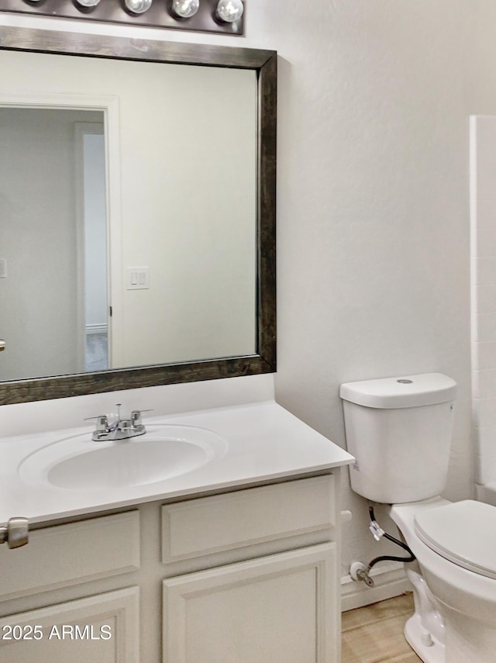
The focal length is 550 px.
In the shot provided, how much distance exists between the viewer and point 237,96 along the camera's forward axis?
5.51ft

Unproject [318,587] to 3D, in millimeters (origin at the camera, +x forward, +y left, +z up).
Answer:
(1338, -170, -618)

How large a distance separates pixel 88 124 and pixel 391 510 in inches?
59.7

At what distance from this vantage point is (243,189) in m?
1.72

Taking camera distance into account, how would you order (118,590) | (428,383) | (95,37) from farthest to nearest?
(428,383) > (95,37) > (118,590)

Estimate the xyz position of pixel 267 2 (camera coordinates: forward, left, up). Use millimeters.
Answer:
(1685, -60, 1001)

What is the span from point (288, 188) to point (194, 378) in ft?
2.21

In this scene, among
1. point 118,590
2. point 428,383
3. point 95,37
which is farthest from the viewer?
point 428,383

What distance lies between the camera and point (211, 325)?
1.72 meters

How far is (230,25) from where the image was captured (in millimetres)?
1647

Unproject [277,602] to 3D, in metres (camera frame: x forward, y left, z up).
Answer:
(1.30, -0.07, -0.64)

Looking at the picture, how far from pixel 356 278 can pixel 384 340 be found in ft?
0.82

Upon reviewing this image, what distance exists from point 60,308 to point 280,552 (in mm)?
875

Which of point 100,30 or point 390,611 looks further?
point 390,611

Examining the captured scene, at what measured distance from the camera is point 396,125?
191cm

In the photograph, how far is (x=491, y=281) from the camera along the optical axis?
6.89 feet

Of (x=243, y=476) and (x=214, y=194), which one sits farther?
(x=214, y=194)

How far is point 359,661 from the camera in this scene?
5.72 feet

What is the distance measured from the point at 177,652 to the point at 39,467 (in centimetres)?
53

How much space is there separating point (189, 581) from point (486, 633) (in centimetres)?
86

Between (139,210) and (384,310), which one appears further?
(384,310)

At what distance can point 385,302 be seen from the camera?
1960 millimetres

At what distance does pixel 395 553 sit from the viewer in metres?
2.06
